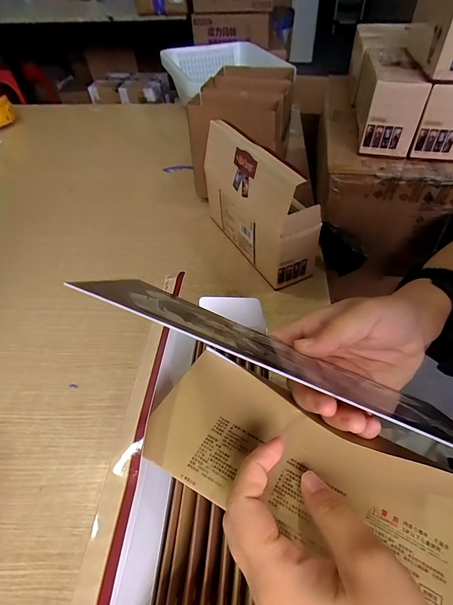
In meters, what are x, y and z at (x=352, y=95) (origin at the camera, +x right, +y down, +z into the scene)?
(0.246, -0.391, 0.653)

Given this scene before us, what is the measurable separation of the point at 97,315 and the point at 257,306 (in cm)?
26.1

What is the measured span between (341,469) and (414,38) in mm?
861

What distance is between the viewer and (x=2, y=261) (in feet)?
1.87

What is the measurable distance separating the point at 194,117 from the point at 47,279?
0.34 m

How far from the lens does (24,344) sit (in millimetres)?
432

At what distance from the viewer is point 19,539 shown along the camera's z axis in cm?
27.4

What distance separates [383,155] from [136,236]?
0.41m

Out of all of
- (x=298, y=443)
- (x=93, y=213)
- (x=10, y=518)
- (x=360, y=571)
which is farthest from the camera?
(x=93, y=213)

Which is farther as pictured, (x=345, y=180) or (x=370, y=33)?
(x=370, y=33)

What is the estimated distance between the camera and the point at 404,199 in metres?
0.46

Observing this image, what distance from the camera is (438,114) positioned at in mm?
442

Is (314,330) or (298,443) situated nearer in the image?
(298,443)

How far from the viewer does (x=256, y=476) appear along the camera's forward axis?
151 millimetres

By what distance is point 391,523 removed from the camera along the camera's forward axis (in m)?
0.15

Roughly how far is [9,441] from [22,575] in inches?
5.11

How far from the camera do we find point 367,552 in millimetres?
121

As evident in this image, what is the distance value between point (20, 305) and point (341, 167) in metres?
0.50

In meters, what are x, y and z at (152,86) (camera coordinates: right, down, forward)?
(-0.451, -1.329, 2.240)

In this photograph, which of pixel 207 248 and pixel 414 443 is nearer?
pixel 414 443

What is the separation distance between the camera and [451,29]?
1.261 ft

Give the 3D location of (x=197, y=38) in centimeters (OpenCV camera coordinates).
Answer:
(-16.0, -157.9, 217.9)

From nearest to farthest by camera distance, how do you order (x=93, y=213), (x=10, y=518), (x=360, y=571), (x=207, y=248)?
(x=360, y=571)
(x=10, y=518)
(x=207, y=248)
(x=93, y=213)
